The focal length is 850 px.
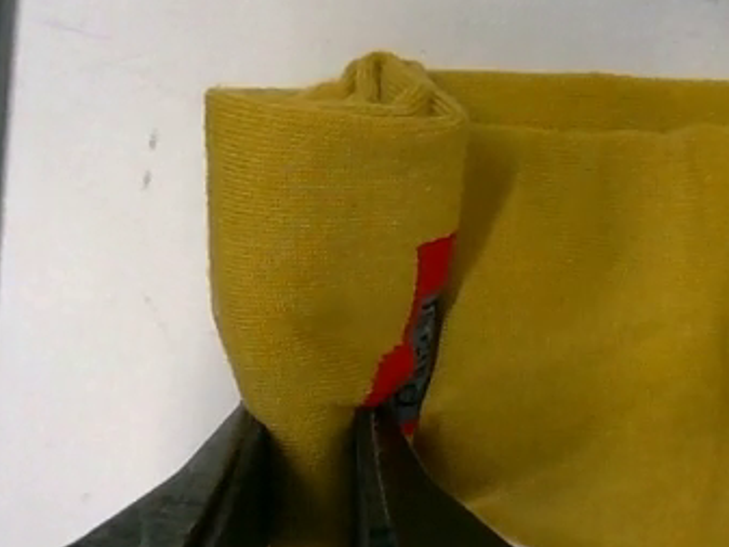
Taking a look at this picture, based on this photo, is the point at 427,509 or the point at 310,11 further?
the point at 310,11

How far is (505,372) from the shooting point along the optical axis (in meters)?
0.138

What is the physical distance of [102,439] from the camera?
0.184 metres

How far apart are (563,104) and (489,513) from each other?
0.070 m

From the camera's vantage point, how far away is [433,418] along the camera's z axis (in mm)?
143

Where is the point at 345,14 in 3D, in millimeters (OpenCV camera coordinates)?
(-3, -43, 144)

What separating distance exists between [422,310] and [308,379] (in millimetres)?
20

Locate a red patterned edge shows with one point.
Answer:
(427, 305)

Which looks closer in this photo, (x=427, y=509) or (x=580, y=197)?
(x=427, y=509)

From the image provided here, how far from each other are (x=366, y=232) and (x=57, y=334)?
0.093 m

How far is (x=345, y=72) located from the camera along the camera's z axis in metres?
0.132

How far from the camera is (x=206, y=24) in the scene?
15.3cm

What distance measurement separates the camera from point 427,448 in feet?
0.476

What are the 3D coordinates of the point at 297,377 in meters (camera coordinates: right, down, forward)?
(-0.010, 0.016, 0.127)

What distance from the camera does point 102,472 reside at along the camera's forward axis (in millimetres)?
187

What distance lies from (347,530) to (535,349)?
0.043 meters

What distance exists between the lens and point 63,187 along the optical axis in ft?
0.561

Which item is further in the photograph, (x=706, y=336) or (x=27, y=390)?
(x=27, y=390)
